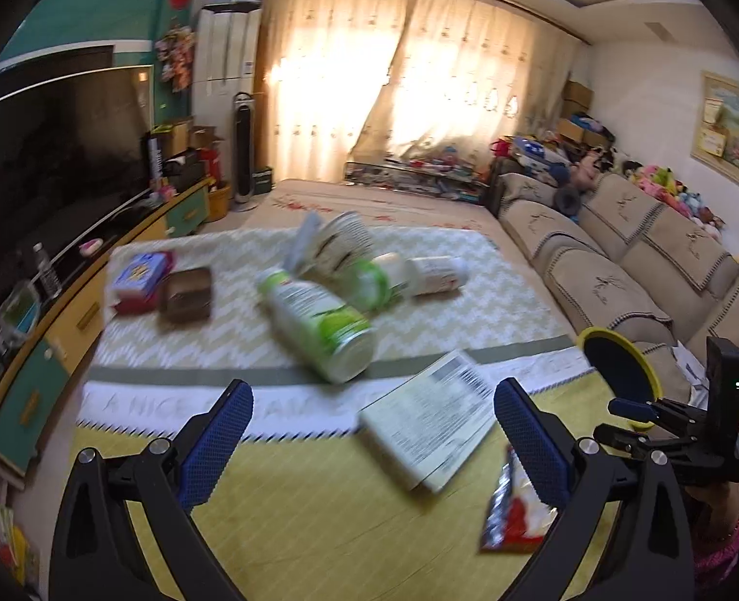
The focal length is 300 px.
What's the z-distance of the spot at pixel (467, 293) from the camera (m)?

It's roughly 0.397 m from the lens.

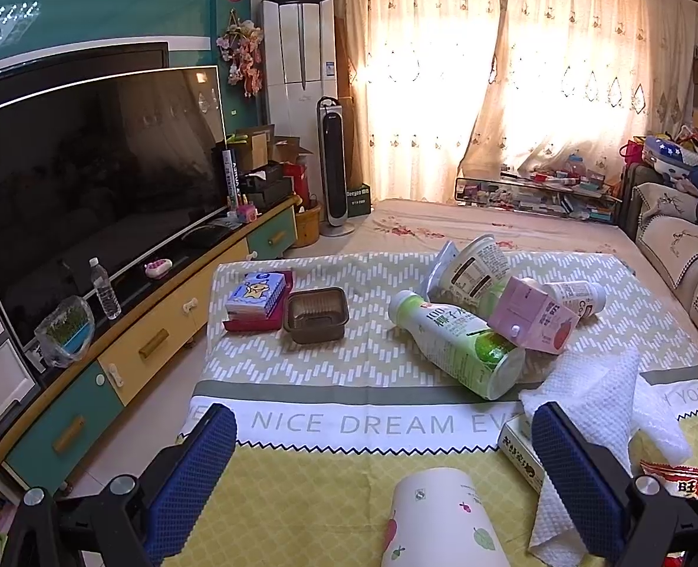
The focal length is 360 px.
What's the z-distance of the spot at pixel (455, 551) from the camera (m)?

It's roughly 0.139 m from the lens.

